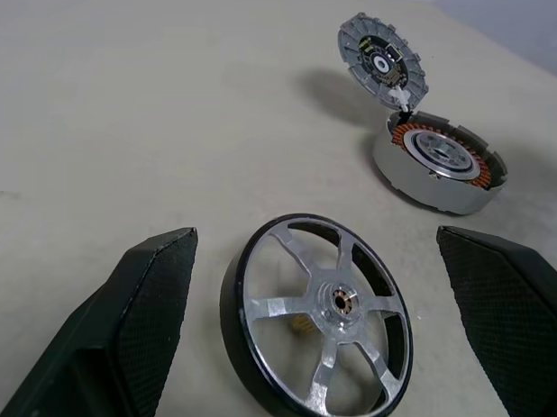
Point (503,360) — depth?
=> 7.3 centimetres
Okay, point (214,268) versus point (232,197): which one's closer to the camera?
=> point (214,268)
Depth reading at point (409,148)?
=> 21.6 centimetres
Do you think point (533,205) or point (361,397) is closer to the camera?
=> point (361,397)
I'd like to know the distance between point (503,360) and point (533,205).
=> 22.6 centimetres
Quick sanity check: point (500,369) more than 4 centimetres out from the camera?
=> yes
